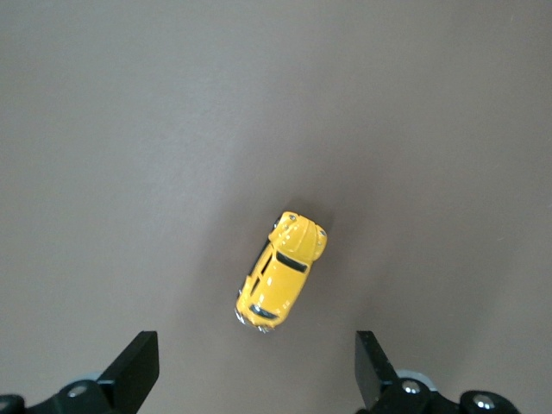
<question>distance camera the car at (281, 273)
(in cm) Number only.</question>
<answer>27.7</answer>
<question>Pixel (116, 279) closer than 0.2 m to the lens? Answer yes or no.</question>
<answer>no</answer>
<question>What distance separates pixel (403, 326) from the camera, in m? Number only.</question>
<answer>0.330</answer>
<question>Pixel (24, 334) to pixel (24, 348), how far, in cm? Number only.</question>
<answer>1.3</answer>
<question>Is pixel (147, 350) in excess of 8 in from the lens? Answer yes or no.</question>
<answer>no</answer>
